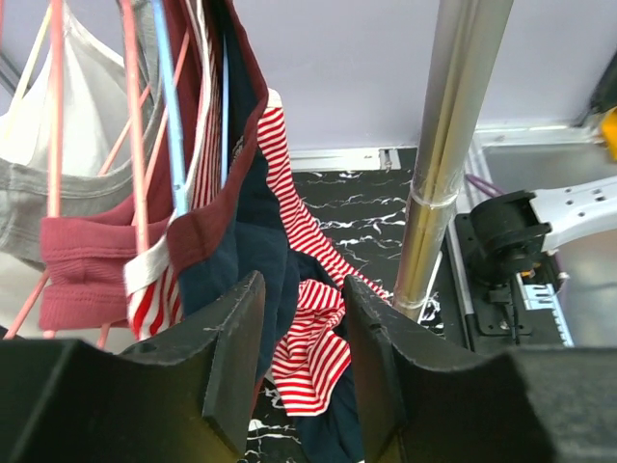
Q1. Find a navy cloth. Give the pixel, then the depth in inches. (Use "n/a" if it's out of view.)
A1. x=245, y=241, 13 inches

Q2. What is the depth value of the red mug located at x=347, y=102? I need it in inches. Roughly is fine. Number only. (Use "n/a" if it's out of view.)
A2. n/a

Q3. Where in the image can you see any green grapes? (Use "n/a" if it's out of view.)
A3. n/a

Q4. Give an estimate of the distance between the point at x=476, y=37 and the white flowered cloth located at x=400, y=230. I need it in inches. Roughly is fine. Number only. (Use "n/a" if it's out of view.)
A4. n/a

